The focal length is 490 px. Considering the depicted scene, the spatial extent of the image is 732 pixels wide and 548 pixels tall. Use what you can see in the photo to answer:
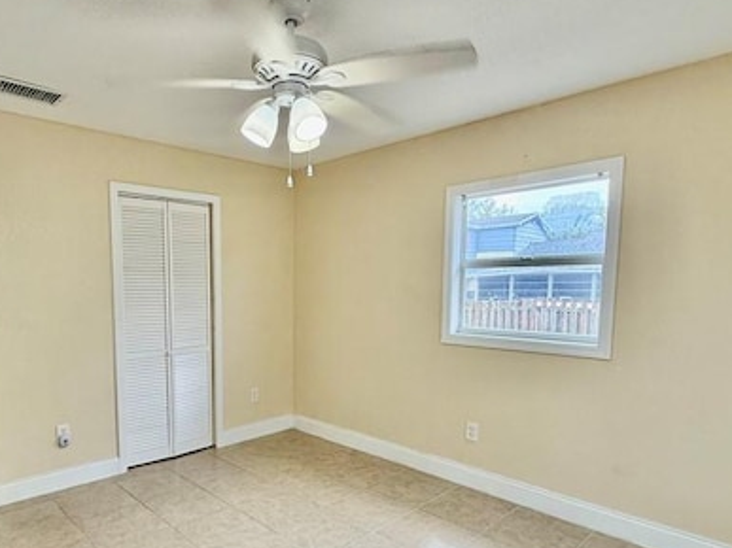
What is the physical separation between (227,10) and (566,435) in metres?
2.75

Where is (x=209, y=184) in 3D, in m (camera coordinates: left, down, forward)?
(1.26, -0.69, 3.78)

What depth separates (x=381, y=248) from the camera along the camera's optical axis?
385cm

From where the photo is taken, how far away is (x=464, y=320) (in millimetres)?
3439

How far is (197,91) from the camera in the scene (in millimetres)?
2595

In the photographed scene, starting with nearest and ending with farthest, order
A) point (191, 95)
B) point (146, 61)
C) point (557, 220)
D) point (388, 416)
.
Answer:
point (146, 61)
point (191, 95)
point (557, 220)
point (388, 416)

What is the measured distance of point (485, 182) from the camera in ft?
10.9

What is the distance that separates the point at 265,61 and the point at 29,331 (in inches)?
88.7

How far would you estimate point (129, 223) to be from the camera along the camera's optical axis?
3.29m

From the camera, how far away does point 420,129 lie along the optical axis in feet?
11.4

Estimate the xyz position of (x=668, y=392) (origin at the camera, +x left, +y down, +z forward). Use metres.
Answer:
(-1.47, 0.61, 2.64)

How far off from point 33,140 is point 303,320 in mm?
2492

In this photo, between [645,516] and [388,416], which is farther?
[388,416]

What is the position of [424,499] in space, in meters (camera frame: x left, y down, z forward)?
(-0.35, 1.45, 3.04)

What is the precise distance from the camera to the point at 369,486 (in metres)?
3.19

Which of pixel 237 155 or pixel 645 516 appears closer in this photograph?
pixel 645 516

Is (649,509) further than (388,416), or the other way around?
(388,416)

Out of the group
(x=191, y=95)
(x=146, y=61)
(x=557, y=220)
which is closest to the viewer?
(x=146, y=61)

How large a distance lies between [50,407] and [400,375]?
2.47 metres

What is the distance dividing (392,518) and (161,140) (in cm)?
296

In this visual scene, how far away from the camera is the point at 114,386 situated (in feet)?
10.3

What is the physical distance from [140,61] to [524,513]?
3.20 m

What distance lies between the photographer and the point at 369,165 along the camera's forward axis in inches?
155
